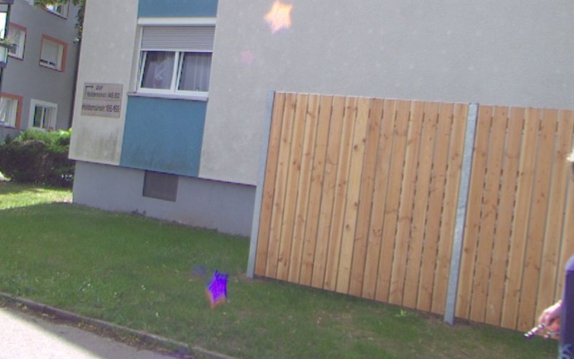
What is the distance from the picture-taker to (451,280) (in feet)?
21.4

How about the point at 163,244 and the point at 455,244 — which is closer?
the point at 455,244

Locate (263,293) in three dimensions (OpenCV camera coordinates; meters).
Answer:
(-0.24, 1.06, 6.80)

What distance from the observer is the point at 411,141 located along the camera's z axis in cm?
675

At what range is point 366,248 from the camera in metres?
6.88

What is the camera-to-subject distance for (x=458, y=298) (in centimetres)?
647

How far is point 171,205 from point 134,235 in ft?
10.0

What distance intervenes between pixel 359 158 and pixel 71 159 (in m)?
8.19

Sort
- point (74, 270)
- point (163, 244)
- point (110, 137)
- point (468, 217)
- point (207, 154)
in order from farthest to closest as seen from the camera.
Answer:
point (110, 137) → point (207, 154) → point (163, 244) → point (74, 270) → point (468, 217)

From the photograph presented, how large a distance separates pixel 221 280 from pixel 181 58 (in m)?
6.53

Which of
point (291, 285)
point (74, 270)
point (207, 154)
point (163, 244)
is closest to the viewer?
point (74, 270)

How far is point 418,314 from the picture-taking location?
6942mm

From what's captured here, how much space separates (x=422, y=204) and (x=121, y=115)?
780 centimetres

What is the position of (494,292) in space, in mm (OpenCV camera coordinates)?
(1807, 958, 6365)

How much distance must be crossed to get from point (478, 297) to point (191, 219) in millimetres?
6830

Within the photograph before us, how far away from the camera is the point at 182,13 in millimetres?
12452

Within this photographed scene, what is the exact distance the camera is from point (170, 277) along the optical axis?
7187mm

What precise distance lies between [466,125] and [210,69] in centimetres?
712

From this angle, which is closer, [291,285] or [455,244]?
[455,244]

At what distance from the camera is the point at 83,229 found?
965 centimetres

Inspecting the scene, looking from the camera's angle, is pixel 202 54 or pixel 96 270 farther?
pixel 202 54

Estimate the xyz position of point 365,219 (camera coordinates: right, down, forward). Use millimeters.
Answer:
(749, 373, 6898)

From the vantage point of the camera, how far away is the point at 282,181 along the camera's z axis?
24.0 feet
